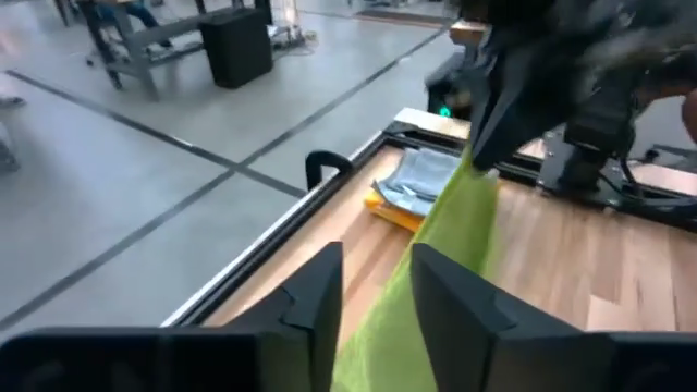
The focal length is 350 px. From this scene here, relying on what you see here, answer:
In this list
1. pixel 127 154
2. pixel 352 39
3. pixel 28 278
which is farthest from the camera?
pixel 352 39

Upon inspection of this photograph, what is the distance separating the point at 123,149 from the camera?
2.50 m

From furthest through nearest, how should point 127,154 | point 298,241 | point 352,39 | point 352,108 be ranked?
1. point 352,39
2. point 352,108
3. point 127,154
4. point 298,241

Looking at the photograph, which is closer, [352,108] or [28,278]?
[28,278]

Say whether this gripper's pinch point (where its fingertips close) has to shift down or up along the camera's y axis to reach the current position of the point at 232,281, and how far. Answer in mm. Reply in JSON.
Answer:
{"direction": "down", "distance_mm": 92}

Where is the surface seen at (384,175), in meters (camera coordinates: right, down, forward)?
(0.065, -0.046, 0.674)

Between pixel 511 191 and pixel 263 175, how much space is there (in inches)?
70.43

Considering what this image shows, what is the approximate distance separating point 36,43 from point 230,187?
4.29 meters

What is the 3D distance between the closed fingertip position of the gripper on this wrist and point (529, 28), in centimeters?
21.2

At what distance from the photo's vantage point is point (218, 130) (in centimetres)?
270.5

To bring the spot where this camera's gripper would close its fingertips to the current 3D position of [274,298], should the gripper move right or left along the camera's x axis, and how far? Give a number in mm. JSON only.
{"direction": "left", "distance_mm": 25}

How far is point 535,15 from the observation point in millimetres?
228

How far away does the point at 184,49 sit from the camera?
12.097 ft

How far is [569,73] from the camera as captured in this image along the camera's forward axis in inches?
9.20

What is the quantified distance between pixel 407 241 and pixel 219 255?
1.39 meters

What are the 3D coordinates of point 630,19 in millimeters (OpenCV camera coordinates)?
(168, -109, 210)

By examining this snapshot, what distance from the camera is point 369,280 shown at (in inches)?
19.19

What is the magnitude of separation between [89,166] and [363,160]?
2431 millimetres

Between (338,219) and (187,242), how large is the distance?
1453 mm

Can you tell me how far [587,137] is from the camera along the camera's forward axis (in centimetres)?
54.1

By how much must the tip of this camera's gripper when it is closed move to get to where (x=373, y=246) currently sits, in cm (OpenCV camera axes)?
(2.3, 5.2, 42.7)

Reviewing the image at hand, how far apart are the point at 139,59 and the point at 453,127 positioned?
326.3cm

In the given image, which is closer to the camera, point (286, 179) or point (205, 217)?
point (205, 217)

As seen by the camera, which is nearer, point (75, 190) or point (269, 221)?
point (269, 221)

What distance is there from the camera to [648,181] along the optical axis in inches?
23.21

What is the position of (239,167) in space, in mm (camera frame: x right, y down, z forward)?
(-729, -212, 2295)

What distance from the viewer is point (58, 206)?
202.8 cm
